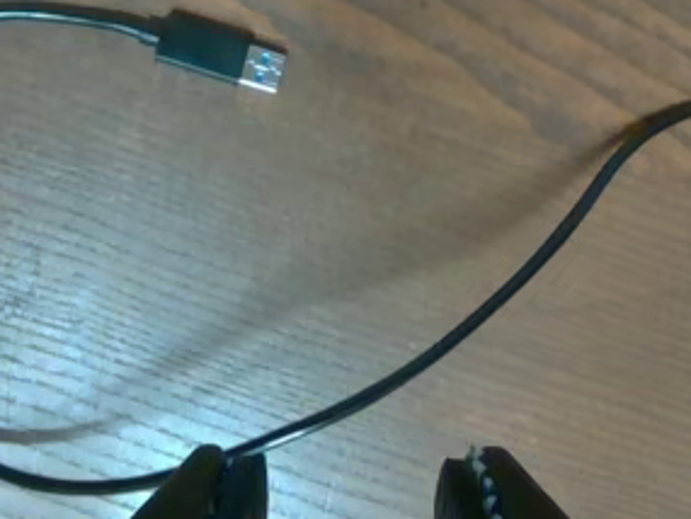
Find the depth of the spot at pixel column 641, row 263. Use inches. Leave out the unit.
11.2
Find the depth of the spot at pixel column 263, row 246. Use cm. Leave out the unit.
26.6
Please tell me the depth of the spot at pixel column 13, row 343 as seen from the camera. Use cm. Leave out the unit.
26.2
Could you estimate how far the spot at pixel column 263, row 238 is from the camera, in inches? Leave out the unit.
10.4
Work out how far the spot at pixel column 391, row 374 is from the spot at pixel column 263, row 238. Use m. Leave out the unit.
0.066
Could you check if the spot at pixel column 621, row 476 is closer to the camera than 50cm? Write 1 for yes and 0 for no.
1
